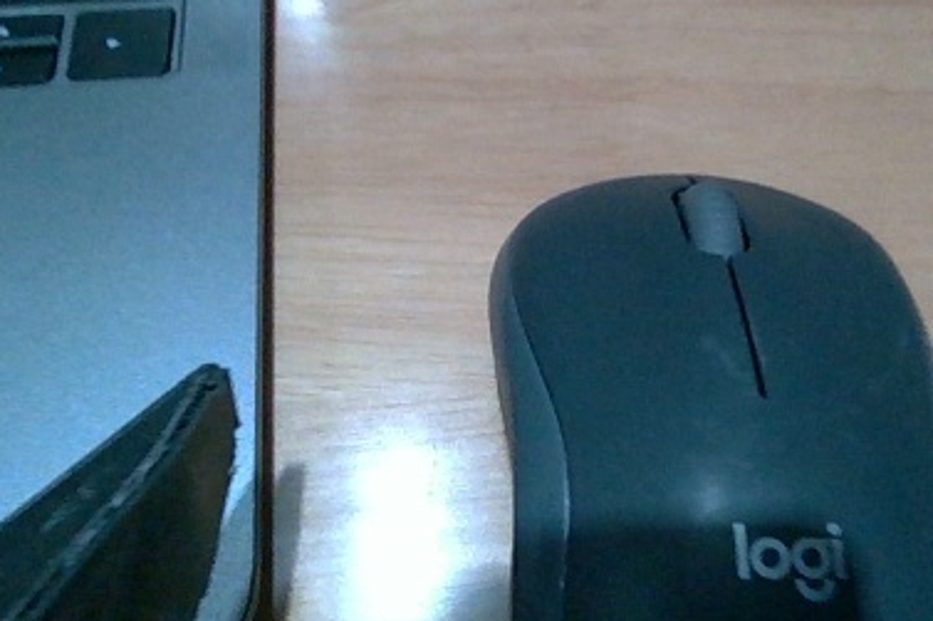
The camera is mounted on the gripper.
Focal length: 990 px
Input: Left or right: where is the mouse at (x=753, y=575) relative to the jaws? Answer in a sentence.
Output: I'm going with right.
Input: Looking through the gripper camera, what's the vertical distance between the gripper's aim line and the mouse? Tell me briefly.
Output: Just 1.1 cm down.
